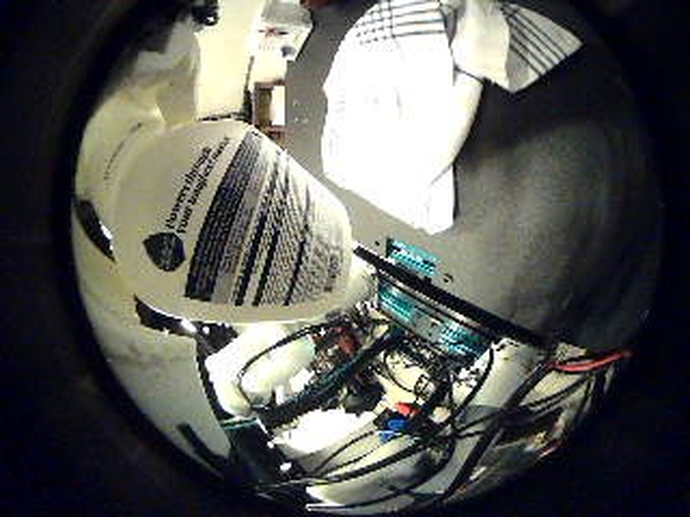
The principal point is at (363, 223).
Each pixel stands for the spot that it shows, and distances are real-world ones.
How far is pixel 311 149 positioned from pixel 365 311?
0.521m

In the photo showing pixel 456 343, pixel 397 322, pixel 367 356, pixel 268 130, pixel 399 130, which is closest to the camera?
pixel 399 130

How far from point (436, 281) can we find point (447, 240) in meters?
0.069

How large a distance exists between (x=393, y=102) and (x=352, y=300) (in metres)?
0.458

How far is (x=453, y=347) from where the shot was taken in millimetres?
297

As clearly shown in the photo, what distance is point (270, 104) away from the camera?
956mm

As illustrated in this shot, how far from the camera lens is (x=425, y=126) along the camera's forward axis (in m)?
0.163

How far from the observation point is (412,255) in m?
0.261

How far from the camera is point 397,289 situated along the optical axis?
39.7 cm

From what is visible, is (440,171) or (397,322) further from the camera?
(397,322)

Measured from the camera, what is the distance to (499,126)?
0.114 meters

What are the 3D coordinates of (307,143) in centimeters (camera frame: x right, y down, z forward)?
(-17.3, -21.7, 43.0)

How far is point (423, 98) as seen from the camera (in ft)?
0.500

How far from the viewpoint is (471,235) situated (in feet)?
0.545

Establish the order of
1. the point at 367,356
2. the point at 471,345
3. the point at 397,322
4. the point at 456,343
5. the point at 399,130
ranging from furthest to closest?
the point at 367,356, the point at 397,322, the point at 456,343, the point at 471,345, the point at 399,130

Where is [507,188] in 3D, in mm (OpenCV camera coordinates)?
(138, -29, 125)

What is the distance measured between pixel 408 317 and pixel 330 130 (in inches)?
19.39

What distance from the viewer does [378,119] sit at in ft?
0.690

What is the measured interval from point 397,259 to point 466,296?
0.131 meters

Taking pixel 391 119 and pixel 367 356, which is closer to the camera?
pixel 391 119

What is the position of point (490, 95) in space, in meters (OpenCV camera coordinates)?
(0.123, -0.122, 0.108)

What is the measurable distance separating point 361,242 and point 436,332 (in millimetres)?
296

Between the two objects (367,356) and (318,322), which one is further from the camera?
(367,356)
